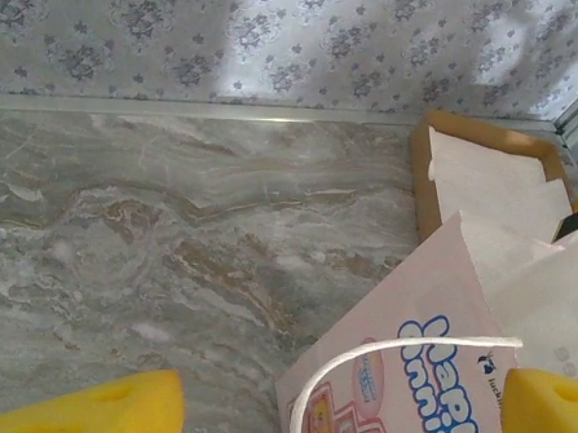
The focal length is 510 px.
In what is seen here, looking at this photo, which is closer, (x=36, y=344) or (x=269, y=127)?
(x=36, y=344)

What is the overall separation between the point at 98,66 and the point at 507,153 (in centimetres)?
54.3

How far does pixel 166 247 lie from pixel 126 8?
0.786 ft

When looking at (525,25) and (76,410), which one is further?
(525,25)

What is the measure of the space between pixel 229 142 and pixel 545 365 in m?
0.415

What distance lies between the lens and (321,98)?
68.8 centimetres

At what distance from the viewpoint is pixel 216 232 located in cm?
53.5

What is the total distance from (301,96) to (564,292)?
460mm

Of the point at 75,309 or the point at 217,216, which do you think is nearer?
the point at 75,309

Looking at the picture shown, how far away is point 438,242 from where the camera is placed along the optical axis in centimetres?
24.1

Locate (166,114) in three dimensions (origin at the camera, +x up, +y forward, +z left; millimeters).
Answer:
(119, 602, 142)

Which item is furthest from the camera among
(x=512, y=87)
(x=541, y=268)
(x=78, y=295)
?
(x=512, y=87)

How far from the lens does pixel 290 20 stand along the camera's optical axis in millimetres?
565

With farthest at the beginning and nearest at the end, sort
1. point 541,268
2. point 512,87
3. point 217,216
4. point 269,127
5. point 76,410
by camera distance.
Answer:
point 512,87
point 269,127
point 217,216
point 541,268
point 76,410

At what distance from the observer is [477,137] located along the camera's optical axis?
687 millimetres

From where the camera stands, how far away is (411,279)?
0.857 ft

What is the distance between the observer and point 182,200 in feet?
1.781

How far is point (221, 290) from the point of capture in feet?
1.648

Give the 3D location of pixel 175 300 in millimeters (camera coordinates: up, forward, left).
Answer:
(-78, 484, 105)

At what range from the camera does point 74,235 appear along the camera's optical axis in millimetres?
490

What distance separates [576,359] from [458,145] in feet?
1.430

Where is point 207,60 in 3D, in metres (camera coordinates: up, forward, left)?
(0.180, 0.589, 0.093)

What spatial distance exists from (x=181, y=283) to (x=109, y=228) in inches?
3.49
